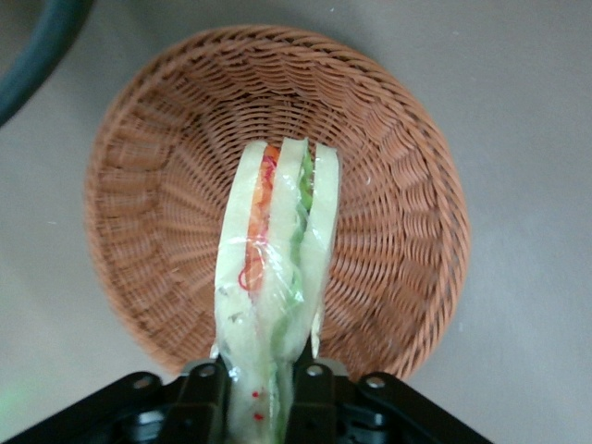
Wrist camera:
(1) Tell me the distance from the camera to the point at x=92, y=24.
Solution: 30.6 centimeters
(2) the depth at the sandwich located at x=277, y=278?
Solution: 13.0 centimeters
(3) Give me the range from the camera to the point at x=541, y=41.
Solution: 23.5 centimeters
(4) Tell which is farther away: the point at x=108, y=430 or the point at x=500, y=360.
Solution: The point at x=500, y=360
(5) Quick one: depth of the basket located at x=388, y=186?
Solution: 26.9 centimeters
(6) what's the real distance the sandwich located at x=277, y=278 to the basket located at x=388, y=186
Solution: 16.6 centimeters
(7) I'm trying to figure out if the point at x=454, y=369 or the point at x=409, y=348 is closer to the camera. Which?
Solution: The point at x=409, y=348
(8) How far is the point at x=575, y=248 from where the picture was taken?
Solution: 26.0 centimeters
